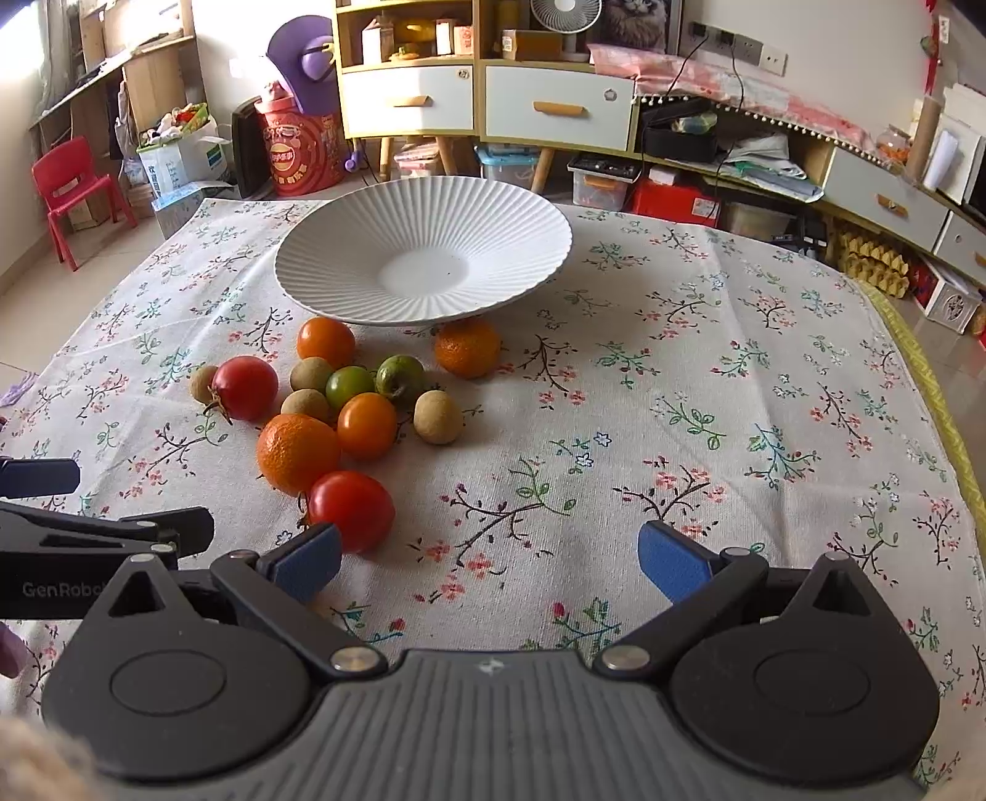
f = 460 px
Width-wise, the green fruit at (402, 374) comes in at 25 mm.
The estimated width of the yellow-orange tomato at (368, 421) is 30 mm.
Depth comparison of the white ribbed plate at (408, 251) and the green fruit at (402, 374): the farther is the white ribbed plate.
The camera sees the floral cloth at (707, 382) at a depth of 257 mm.
